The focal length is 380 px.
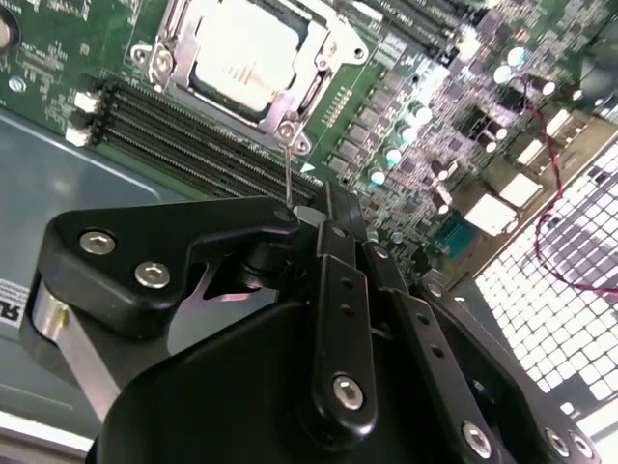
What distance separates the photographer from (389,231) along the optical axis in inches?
9.70

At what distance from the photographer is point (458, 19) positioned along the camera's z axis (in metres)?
0.177

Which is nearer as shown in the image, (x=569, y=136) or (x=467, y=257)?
(x=569, y=136)

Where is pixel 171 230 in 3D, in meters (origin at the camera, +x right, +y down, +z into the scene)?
(-0.031, 0.000, 0.087)

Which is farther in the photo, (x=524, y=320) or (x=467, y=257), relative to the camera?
(x=467, y=257)

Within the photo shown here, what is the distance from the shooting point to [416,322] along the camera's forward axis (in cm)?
9.2

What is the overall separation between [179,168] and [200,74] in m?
0.058

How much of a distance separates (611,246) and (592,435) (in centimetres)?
13.4

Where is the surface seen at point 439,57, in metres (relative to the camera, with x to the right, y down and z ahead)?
(0.063, -0.081, 0.180)

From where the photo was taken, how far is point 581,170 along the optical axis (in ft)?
0.600

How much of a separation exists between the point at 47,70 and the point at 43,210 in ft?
0.264

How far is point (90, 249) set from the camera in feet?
0.236

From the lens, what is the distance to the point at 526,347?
16.8 centimetres

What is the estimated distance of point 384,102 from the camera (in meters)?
0.198

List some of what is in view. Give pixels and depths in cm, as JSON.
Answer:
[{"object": "cpu", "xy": [246, 53], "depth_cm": 18.5}, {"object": "thin metal pin", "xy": [288, 174], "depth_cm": 22.3}]

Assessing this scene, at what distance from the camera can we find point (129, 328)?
71mm

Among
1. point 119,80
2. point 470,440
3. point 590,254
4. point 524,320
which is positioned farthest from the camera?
point 590,254

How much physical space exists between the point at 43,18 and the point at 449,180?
0.754 feet
